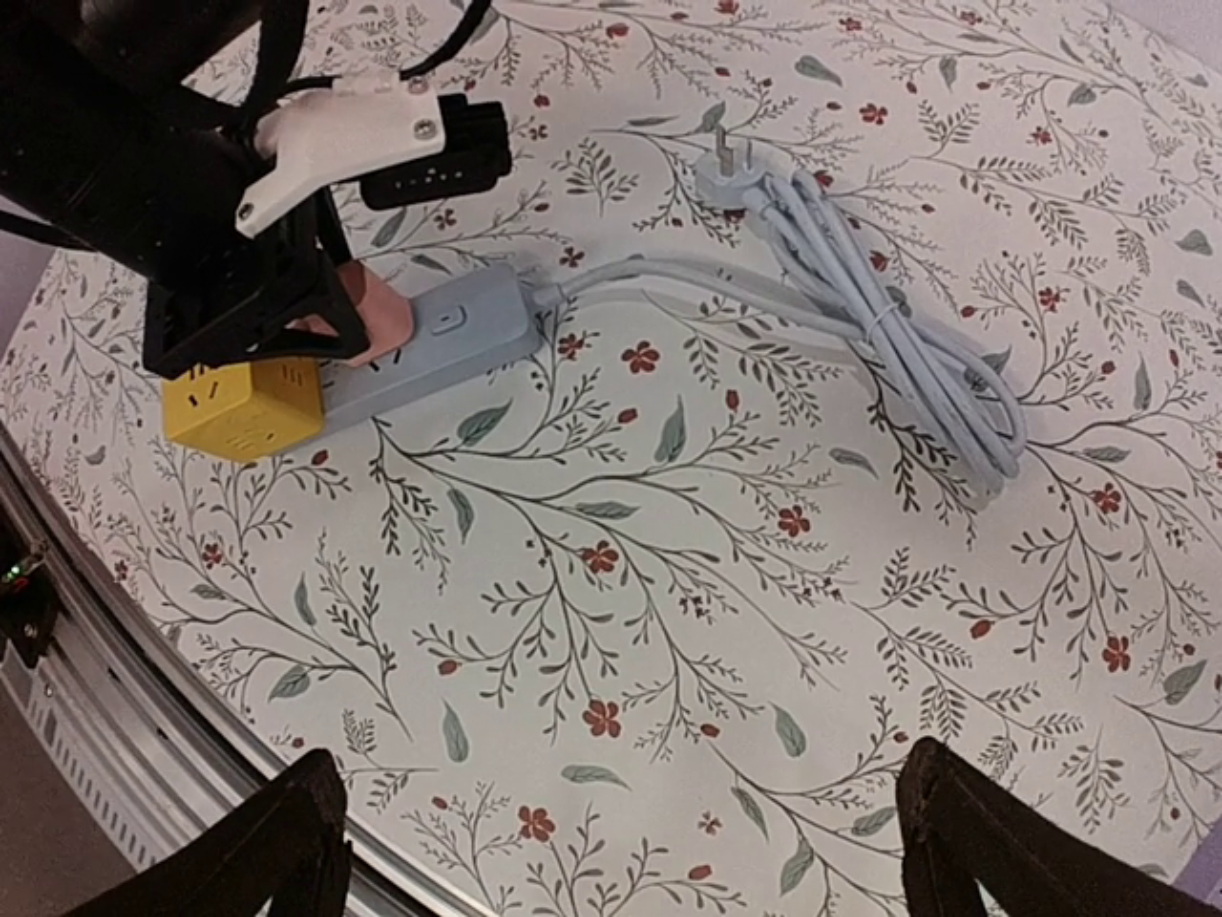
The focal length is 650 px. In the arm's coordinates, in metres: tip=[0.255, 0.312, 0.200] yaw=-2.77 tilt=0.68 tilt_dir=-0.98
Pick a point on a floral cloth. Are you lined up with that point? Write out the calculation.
Floral cloth: pixel (621, 616)
Spot straight below the gripper: (695, 672)
Error right in the picture ≈ -0.032 m
Error up in the picture ≈ 0.026 m
Picture right, in the arm's axes = (cos(yaw), sin(yaw)) = (cos(-2.77), sin(-2.77)) = (-0.932, -0.363)
Picture up, in the arm's axes = (-sin(yaw), cos(yaw)) = (0.363, -0.932)
Move = error right × picture right + error up × picture up = -0.032 × (-0.932, -0.363) + 0.026 × (0.363, -0.932) = (0.039, -0.013) m
Target = tip + move = (0.255, 0.312) + (0.039, -0.013) = (0.294, 0.299) m
Length of the move = √(0.039² + (-0.013)²) = 0.041 m
Lined up (within 0.02 m)? 0.041 ≥ 0.02, so no
